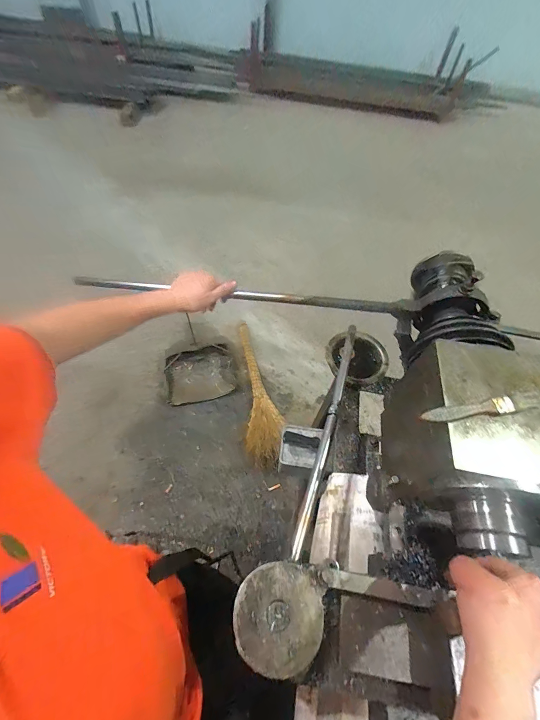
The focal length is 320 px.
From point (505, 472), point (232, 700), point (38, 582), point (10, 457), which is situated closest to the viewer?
point (38, 582)

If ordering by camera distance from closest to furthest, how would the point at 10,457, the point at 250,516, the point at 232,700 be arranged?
the point at 10,457 < the point at 232,700 < the point at 250,516

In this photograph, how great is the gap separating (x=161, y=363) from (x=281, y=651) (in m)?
1.334

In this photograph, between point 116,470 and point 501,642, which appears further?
point 116,470

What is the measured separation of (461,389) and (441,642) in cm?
28.7

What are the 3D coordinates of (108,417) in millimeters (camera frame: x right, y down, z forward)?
(-712, 251, 1392)

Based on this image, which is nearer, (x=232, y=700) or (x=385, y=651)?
(x=385, y=651)

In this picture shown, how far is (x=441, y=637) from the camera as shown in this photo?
360 millimetres

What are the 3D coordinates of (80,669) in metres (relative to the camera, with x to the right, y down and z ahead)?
(-0.129, 0.211, 0.216)

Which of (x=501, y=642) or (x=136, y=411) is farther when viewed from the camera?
(x=136, y=411)

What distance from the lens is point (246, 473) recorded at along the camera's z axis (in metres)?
1.310

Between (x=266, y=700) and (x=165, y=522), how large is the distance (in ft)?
2.718

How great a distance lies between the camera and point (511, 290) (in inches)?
64.78

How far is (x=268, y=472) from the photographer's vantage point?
4.275 feet

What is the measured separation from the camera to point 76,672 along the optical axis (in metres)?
0.211

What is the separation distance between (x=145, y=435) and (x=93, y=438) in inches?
7.93

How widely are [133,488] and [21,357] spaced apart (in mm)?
1109

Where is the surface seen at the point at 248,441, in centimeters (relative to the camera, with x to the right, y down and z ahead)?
(-9.4, 35.2, 136.1)

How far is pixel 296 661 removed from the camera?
33.5 centimetres

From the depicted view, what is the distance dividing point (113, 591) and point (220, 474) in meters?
1.057

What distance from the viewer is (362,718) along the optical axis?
41.5 cm

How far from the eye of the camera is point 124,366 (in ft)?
4.932

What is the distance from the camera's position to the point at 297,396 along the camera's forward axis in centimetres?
150.8
